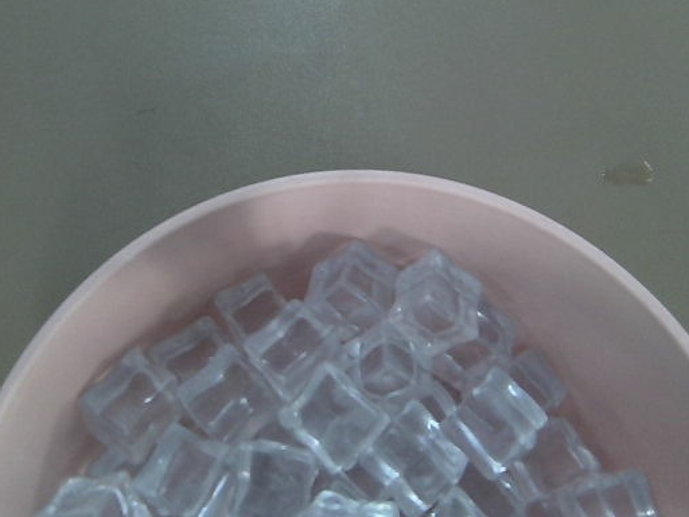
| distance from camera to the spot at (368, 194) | 17.5 centimetres. |
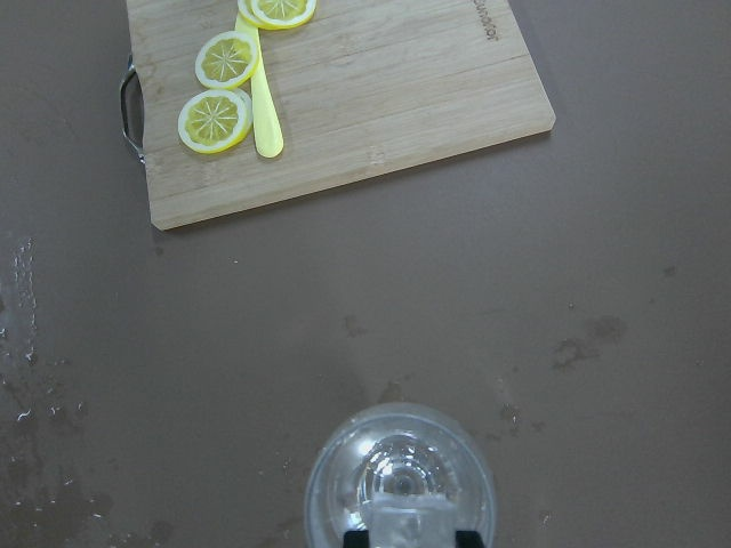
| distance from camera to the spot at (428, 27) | 44.8 centimetres. |
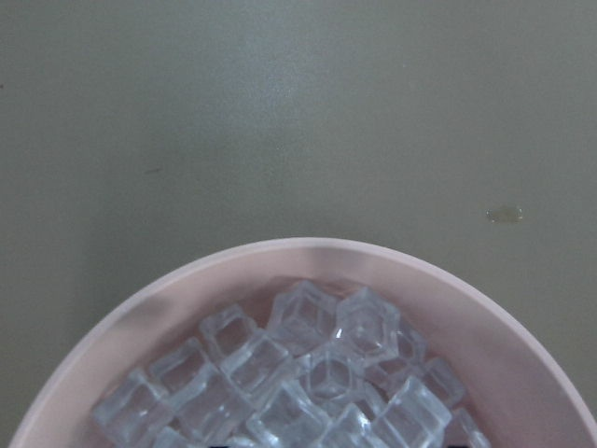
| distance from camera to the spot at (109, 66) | 28.2 centimetres. |
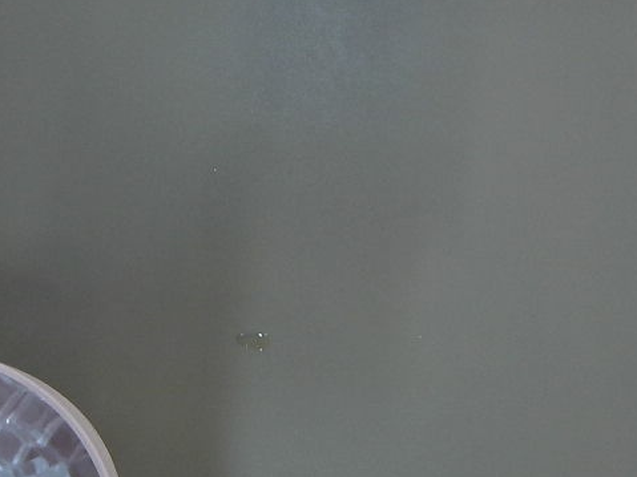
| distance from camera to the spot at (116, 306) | 39.5 centimetres. |
